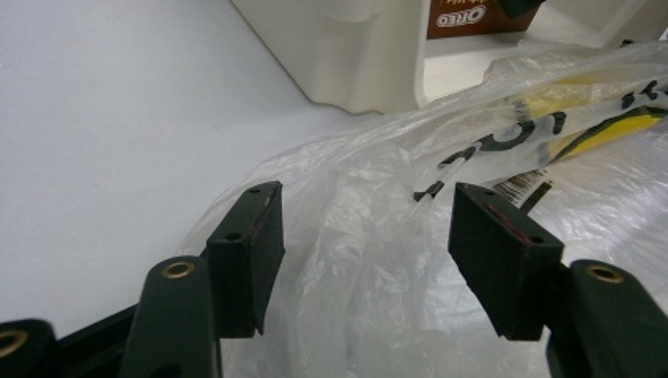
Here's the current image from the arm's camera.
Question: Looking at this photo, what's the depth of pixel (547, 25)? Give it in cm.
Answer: ~28 centimeters.

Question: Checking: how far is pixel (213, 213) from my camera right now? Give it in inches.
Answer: ~5 inches.

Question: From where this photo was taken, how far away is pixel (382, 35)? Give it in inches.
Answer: ~5 inches.

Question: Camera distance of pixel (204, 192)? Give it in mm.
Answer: ~134 millimeters.

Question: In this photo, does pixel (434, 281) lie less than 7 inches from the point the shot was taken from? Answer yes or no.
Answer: Yes.

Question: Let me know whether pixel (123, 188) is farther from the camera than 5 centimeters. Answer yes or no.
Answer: Yes.

